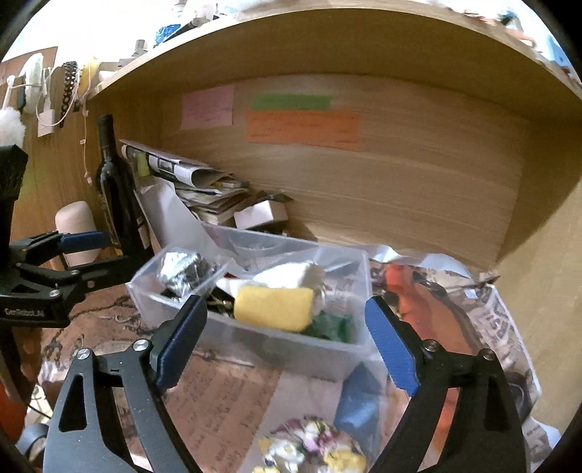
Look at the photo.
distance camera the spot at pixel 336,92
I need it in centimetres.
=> 29.9 centimetres
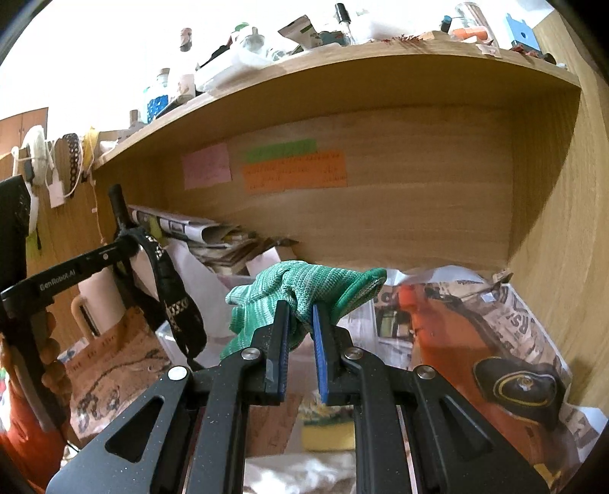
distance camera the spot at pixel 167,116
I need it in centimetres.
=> 21.5 centimetres
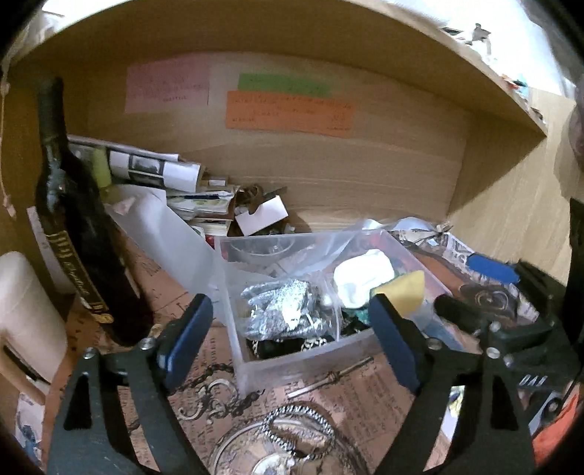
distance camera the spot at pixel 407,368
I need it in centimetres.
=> 6.4 centimetres
